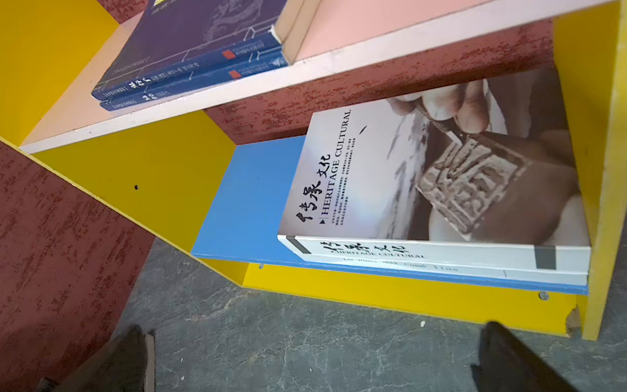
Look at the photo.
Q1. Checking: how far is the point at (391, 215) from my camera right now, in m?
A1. approx. 0.325m

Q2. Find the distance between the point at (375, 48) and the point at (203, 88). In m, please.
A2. approx. 0.108m

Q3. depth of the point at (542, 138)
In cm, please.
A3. approx. 28.8cm

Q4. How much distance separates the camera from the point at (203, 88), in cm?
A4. approx. 19.7cm

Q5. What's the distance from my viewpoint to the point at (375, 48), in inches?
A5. approx. 5.6in

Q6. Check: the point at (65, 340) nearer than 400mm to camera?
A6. nope

